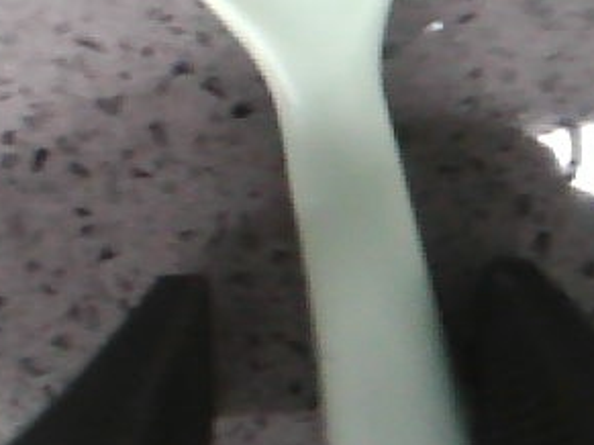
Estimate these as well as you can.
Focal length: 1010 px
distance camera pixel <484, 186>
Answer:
0.122 metres
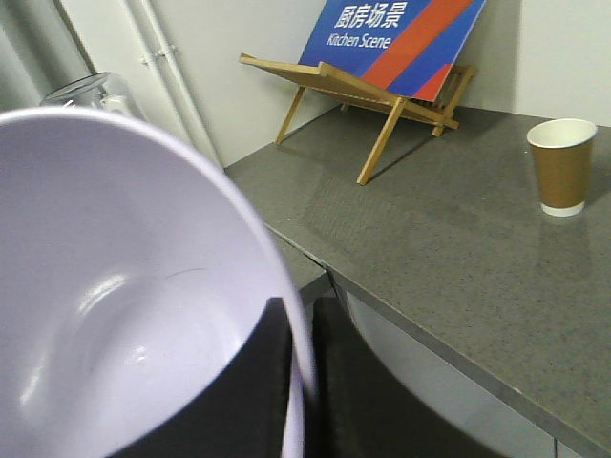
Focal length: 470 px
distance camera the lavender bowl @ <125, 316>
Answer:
0.173 metres
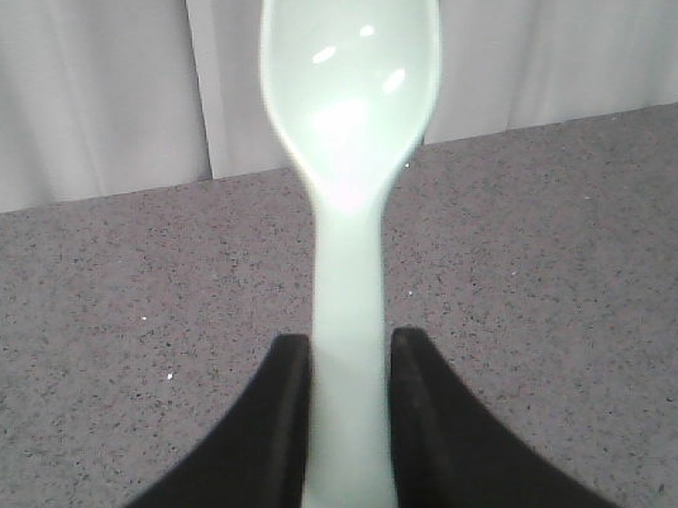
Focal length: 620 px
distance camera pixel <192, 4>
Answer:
0.503 metres
